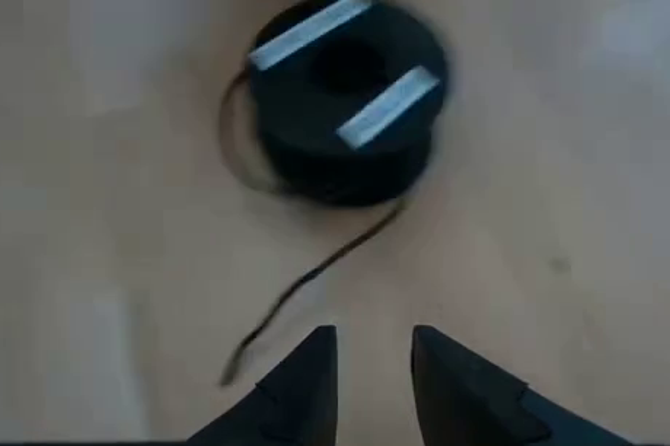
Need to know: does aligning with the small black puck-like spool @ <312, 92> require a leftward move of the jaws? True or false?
True.
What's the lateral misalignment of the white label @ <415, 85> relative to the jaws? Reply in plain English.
1.6 cm right.
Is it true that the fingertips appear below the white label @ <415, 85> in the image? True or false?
True.
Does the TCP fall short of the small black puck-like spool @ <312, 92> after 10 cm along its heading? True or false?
False.
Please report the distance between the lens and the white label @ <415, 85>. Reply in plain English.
I'd say 14.9 cm.
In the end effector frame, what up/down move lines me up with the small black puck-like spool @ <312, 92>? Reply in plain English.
You need 5.4 cm up.
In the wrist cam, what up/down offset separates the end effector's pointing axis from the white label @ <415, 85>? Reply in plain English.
Moving 5.6 cm up aligns it.
